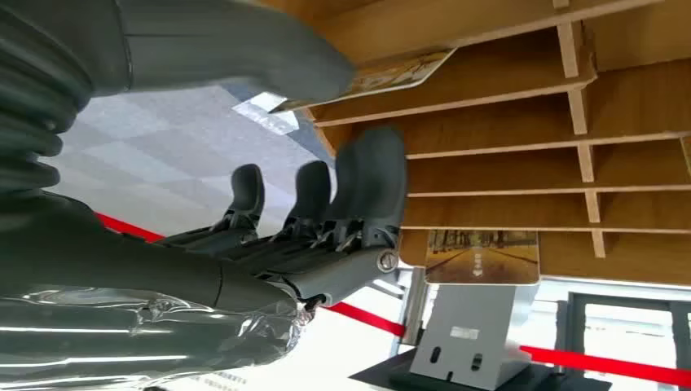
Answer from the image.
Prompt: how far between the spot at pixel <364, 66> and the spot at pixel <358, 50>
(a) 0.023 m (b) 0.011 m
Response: b

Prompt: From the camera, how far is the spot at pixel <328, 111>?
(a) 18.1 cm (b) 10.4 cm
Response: a

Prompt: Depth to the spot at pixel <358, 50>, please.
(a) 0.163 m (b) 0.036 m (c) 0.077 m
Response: a

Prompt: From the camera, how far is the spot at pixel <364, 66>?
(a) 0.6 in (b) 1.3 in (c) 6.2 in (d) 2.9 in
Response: c

